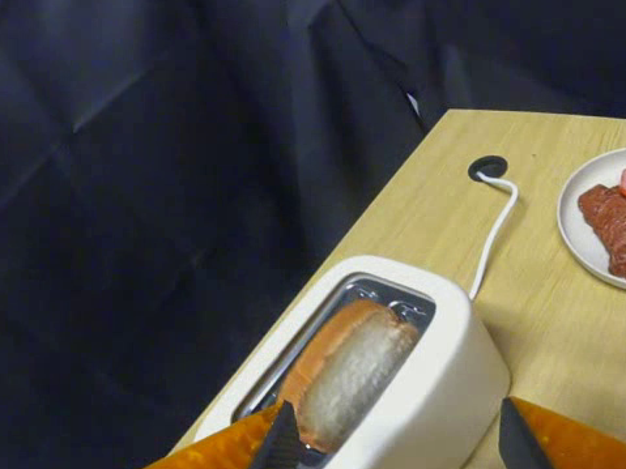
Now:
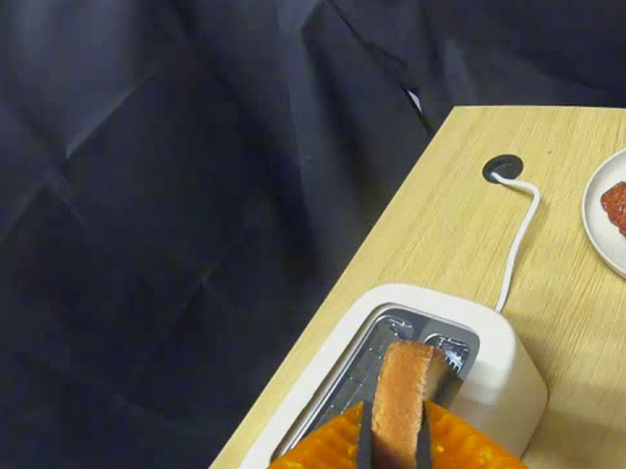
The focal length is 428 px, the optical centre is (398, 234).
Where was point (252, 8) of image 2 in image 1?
[263, 3]
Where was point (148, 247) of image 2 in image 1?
[142, 226]
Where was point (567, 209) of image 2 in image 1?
[545, 208]
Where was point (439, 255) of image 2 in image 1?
[419, 246]
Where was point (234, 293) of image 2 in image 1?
[221, 277]
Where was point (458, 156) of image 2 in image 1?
[446, 155]
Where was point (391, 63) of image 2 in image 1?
[392, 65]
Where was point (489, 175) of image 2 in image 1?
[474, 174]
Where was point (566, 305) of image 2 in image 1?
[535, 297]
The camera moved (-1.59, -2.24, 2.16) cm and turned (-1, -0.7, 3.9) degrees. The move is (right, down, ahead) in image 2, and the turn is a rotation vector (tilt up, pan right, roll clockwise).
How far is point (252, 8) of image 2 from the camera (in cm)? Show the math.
Match in image 1: (263, 3)
Lens distortion: too large to triangulate
Depth by eye ≈ 68.3 cm
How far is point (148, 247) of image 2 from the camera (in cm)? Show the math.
Match in image 1: (142, 226)
Lens distortion: too large to triangulate
Depth by eye ≈ 66.0 cm
